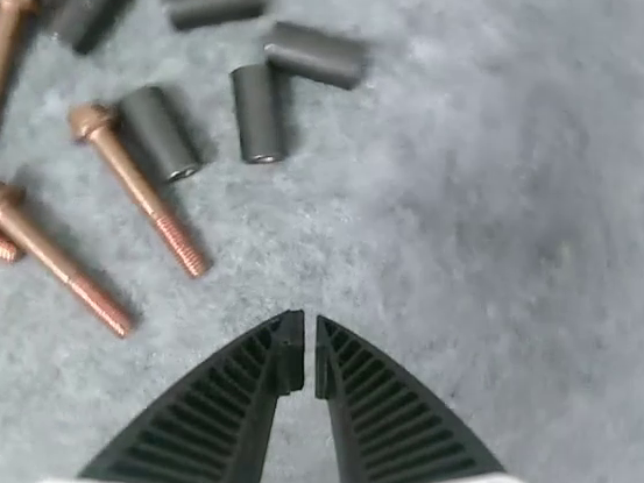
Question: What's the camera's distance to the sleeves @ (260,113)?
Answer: 199mm.

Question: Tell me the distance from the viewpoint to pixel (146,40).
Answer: 209mm.

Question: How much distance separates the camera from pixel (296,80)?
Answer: 211mm.

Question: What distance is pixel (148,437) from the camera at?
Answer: 88mm.

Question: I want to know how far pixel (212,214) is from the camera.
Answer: 213mm.

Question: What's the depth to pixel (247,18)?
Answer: 203mm.

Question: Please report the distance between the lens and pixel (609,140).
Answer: 217mm.

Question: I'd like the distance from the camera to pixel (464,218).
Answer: 216mm.

